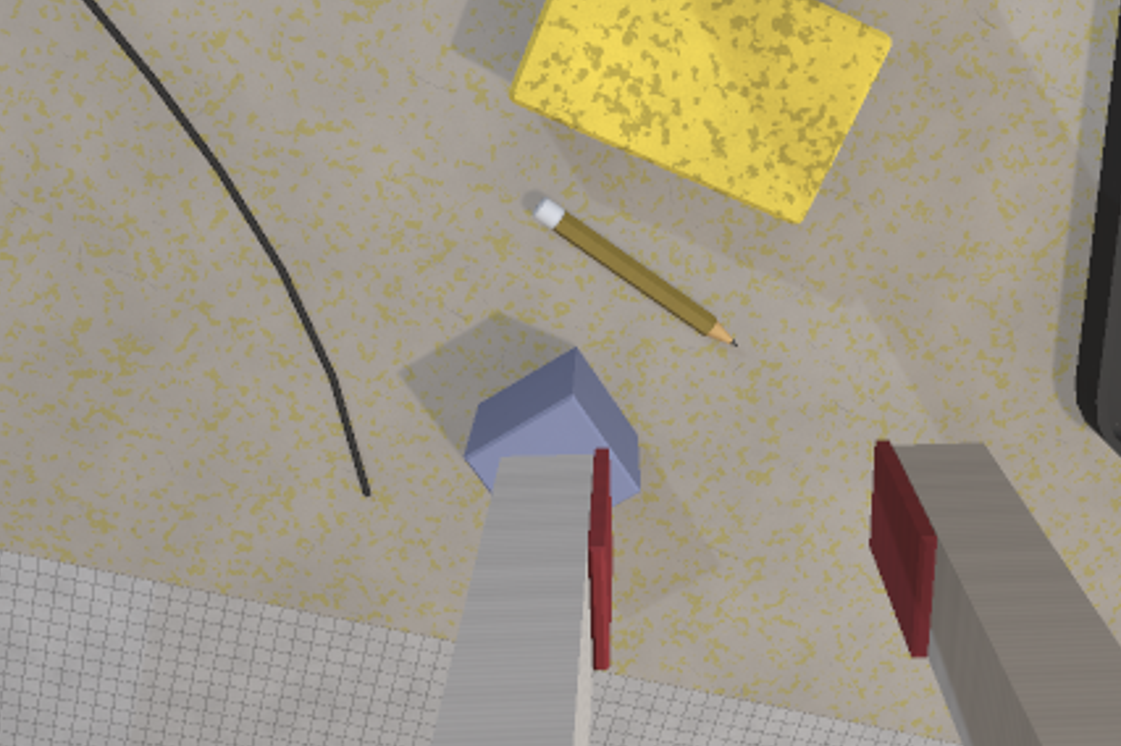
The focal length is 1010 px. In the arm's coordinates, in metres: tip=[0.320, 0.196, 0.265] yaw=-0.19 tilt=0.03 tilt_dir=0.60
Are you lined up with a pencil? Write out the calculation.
Pencil: pixel (628, 269)
Where the gripper would land: (651, 115)
Error right in the image: about -0.008 m
Error up in the image: about -0.063 m
Image right, in the arm's axes = (cos(yaw), sin(yaw)) = (cos(-0.19), sin(-0.19)) = (0.982, -0.189)
Image up, in the arm's axes = (-sin(yaw), cos(yaw)) = (0.189, 0.982)
Move = error right * image right + error up * image up = -0.008 * (0.982, -0.189) + (-0.063) * (0.189, 0.982) = (-0.020, -0.060) m
New position = tip + move = (0.320, 0.196) + (-0.020, -0.060) = (0.300, 0.136) m
Distance to move = sqrt((-0.020)^2 + (-0.060)^2) = 0.063 m
Lined up (within 0.02 m)? 0.063 >= 0.02, so no
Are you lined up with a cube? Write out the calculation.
Cube: pixel (555, 424)
Where the gripper would land: (651, 115)
Error right in the image: about -0.036 m
Error up in the image: about -0.107 m
Image right, in the arm's axes = (cos(yaw), sin(yaw)) = (cos(-0.19), sin(-0.19)) = (0.982, -0.189)
Image up, in the arm's axes = (-sin(yaw), cos(yaw)) = (0.189, 0.982)
Move = error right * image right + error up * image up = -0.036 * (0.982, -0.189) + (-0.107) * (0.189, 0.982) = (-0.056, -0.098) m
New position = tip + move = (0.320, 0.196) + (-0.056, -0.098) = (0.264, 0.098) m
Distance to move = sqrt((-0.056)^2 + (-0.098)^2) = 0.113 m
Lined up (within 0.02 m)? 0.113 >= 0.02, so no
